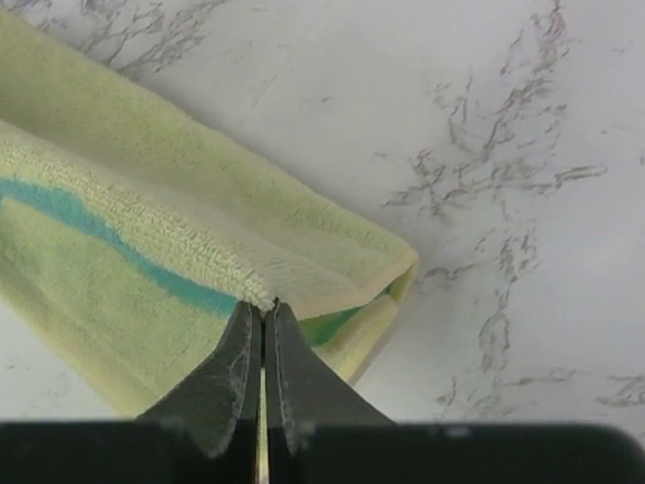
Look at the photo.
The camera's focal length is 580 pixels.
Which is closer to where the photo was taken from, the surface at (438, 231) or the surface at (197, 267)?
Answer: surface at (197, 267)
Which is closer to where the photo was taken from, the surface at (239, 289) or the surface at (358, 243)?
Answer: surface at (239, 289)
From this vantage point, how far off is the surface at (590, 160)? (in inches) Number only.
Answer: 9.3
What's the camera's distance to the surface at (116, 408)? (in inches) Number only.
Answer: 10.3
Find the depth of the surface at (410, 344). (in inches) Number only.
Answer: 9.4
